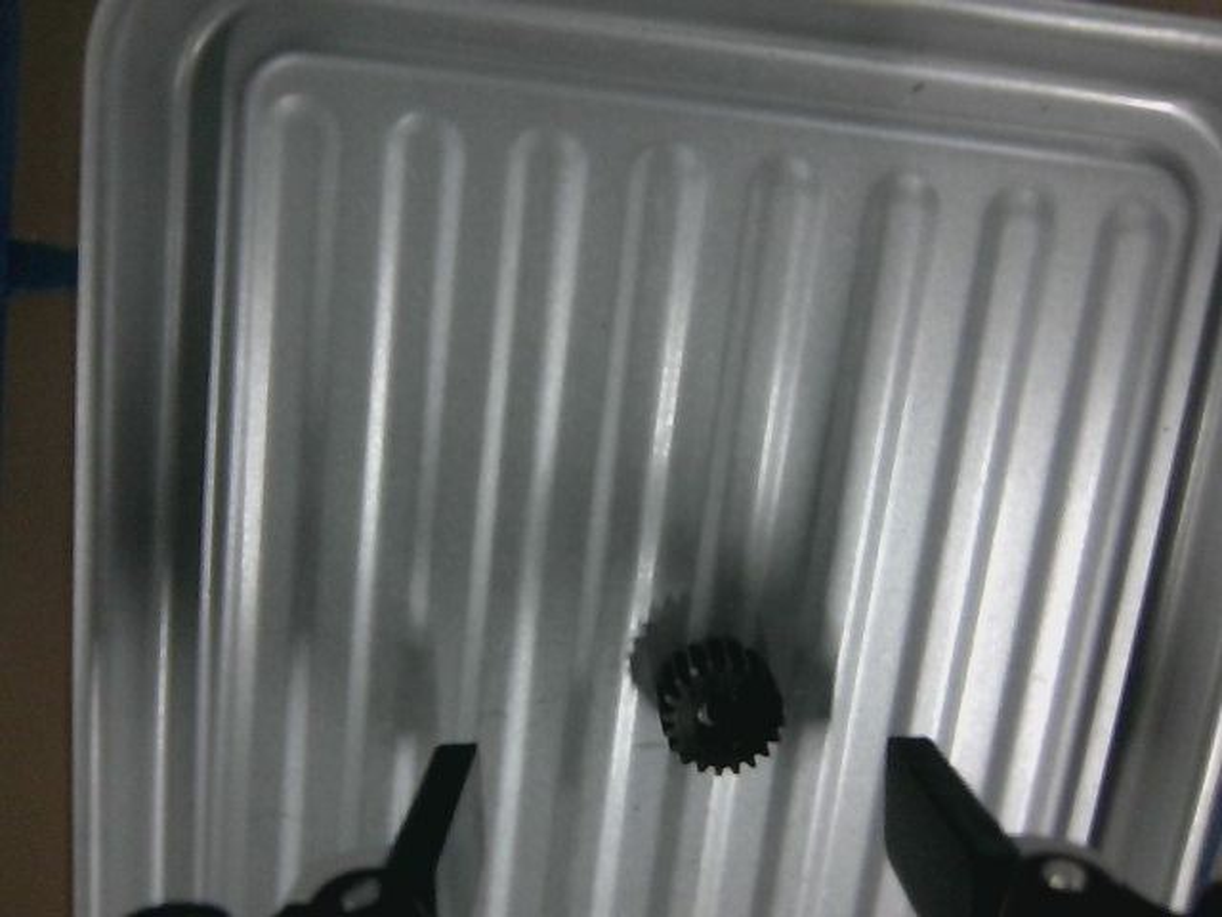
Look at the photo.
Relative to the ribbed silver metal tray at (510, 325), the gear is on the right in the image.
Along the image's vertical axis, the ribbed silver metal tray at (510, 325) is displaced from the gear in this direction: up.
